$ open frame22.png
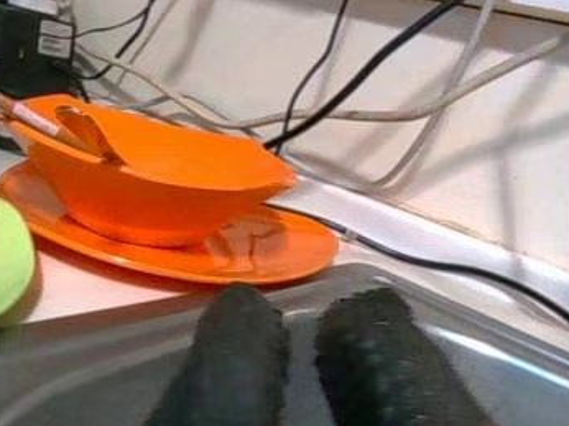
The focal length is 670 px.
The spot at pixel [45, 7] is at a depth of 0.705 m.
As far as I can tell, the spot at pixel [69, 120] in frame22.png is 0.332 m from the camera.
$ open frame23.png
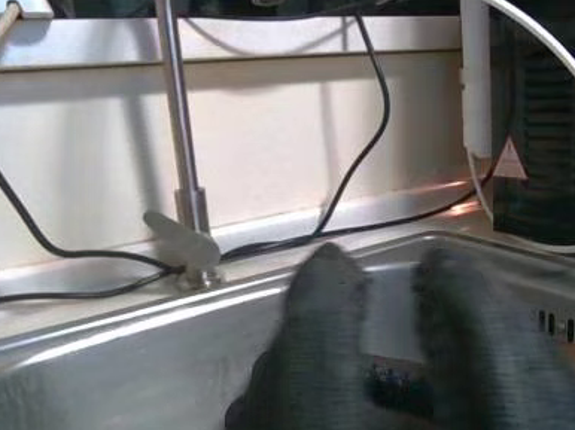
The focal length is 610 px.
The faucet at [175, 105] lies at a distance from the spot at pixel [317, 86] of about 0.190 m.
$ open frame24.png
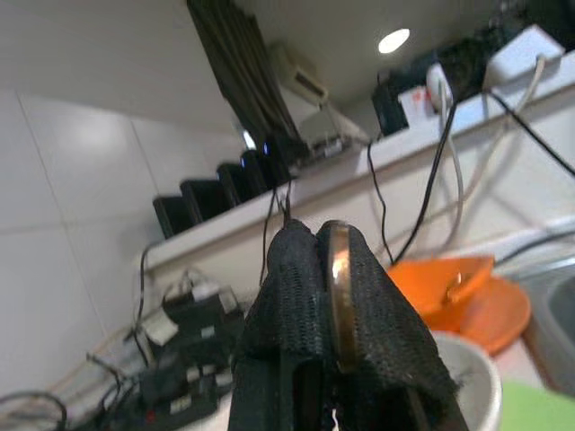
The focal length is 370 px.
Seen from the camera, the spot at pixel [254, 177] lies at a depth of 0.737 m.
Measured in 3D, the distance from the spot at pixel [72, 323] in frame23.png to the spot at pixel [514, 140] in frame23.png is 0.424 m.
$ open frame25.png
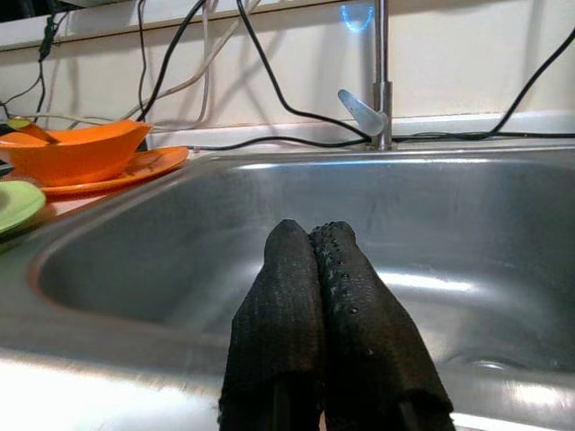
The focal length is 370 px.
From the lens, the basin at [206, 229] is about 0.500 m away.
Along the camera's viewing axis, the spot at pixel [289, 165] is 0.492 m out.
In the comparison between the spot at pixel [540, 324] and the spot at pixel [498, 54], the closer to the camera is the spot at pixel [540, 324].
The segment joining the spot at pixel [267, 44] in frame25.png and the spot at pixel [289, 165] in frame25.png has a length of 0.201 m.
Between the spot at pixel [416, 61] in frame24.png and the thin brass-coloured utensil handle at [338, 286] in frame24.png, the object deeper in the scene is the spot at pixel [416, 61] in frame24.png.
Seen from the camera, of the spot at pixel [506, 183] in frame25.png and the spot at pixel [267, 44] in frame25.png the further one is the spot at pixel [267, 44] in frame25.png.
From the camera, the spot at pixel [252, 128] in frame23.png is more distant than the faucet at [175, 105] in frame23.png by 0.109 m.
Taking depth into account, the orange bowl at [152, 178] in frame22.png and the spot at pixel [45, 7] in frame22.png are 0.450 m apart.
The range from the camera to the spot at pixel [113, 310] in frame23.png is 0.533 m.
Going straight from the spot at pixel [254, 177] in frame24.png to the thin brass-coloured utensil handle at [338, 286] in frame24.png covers 0.681 m.
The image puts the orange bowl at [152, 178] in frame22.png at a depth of 0.344 m.
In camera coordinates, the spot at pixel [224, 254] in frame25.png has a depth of 0.520 m.
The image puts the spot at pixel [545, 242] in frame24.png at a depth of 0.507 m.
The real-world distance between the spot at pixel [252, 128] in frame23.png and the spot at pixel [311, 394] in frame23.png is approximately 0.577 m.
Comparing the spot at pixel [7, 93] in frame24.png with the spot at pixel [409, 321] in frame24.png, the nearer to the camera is the spot at pixel [409, 321] in frame24.png.
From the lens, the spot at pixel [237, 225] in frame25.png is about 0.518 m away.
